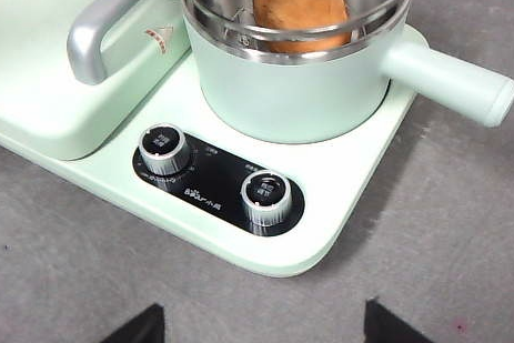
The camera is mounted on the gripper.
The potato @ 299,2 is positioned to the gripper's right.
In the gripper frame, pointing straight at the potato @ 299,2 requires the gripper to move up.
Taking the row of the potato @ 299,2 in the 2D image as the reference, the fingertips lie below it.
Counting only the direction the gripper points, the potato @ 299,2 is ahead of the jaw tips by 249 mm.
